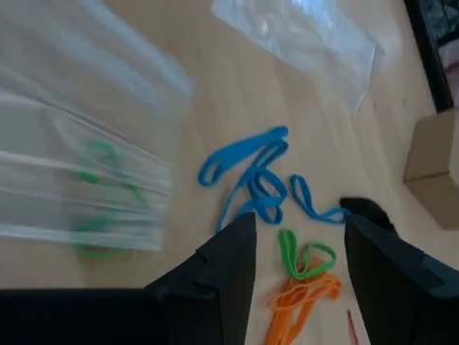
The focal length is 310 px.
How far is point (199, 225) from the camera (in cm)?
19.9
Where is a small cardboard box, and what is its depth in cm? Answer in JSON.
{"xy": [448, 167], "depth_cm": 32.4}
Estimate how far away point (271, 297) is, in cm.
22.1
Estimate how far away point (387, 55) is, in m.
0.39
